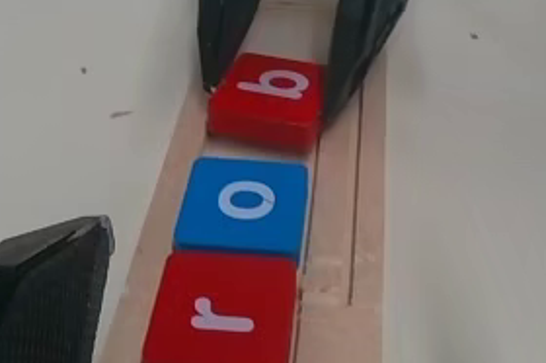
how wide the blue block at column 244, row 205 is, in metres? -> 0.031
